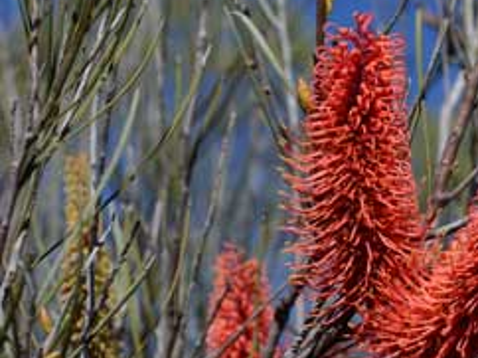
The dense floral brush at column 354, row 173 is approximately 0.047 meters in width.
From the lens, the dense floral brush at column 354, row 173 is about 0.790 meters away.
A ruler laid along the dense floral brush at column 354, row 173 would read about 0.113 meters.
